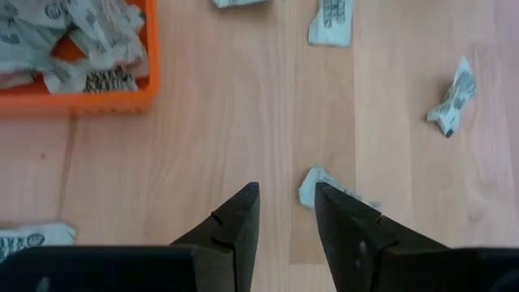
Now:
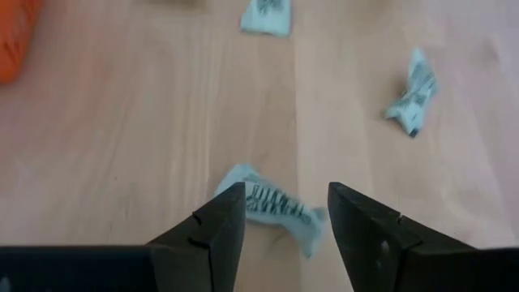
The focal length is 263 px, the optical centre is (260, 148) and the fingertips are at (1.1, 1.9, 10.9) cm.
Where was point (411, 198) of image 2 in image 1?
[440, 189]
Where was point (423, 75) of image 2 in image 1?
[466, 82]
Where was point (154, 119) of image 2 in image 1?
[249, 130]
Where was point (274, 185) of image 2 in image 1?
[339, 182]
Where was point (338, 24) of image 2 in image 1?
[393, 28]
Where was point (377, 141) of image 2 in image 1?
[418, 142]
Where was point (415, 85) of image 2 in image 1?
[457, 91]
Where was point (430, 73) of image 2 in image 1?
[472, 80]
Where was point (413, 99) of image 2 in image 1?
[453, 103]
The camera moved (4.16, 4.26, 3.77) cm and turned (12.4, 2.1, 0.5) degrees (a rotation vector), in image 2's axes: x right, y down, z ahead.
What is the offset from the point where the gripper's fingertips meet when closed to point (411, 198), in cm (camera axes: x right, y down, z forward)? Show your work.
Match in image 1: (440, 189)
Lens distortion: small
Without the rotation = (440, 189) rotated by (-12.4, -2.1, -0.5) degrees = (437, 247)
Parallax in y = 247 - 198 = 49 px
Pixels from centre = 247 - 148 = 99 px
Depth = (focal length * move down - pixels from centre * move ahead) / parallax = (263 * 4.26 - 99 * 3.77) / 49 = (1120.38 - 373.23) / 49 = 747.15 / 49 = 15.2 cm
Right of the camera = (x - centre x) * depth / focal length = (411 - 260) * 15.2 / 263 = 8.7 cm
Down from the camera = (y - centre y) * depth / focal length = (198 - 148) * 15.2 / 263 = 2.9 cm
From the fingertips = (right, down, depth) - fingertips = (8.7, 2.9, 15.2) - (1.1, 1.9, 10.9) = (7.6, 1.0, 4.3) cm
If I closed now, would that point be between the fingertips? no
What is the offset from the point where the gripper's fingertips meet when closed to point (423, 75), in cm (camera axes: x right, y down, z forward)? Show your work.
Match in image 1: (466, 82)
Lens distortion: small
Without the rotation = (466, 82) rotated by (-12.4, -2.1, -0.5) degrees = (445, 140)
Parallax in y = 140 - 75 = 65 px
Pixels from centre = 140 - 148 = -8 px
Depth = (focal length * move down - pixels from centre * move ahead) / parallax = (263 * 4.26 - (-8) * 3.77) / 65 = (1120.38 - (-30.16)) / 65 = 1150.54 / 65 = 17.7 cm
Right of the camera ≈ 11.1 cm
Down from the camera ≈ -5.0 cm
From the fingertips = (right, down, depth) - fingertips = (11.1, -5.0, 17.7) - (1.1, 1.9, 10.9) = (10.0, -6.9, 6.8) cm
If I closed now, would that point be between the fingertips? no
